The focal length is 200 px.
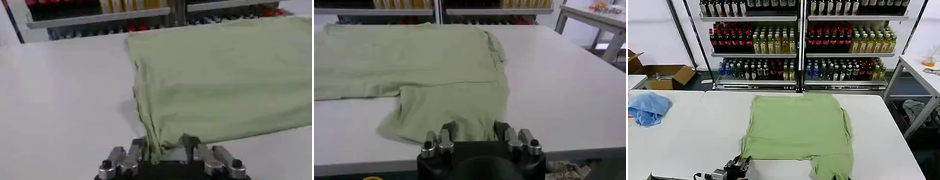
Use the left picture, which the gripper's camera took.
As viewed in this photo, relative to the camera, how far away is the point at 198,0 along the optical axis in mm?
1286

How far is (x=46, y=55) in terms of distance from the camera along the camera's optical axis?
502 mm

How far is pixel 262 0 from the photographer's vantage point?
1.311 m

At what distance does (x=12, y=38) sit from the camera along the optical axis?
1.882 m

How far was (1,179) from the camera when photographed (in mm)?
233

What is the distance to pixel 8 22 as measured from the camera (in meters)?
1.806

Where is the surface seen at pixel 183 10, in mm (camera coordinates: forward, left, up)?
(1221, -168, 483)

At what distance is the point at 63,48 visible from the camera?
21.02 inches

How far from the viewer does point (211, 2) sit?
1.297m

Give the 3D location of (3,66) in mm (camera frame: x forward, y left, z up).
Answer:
(467, 368, 56)

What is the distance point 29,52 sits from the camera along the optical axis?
1.725 ft
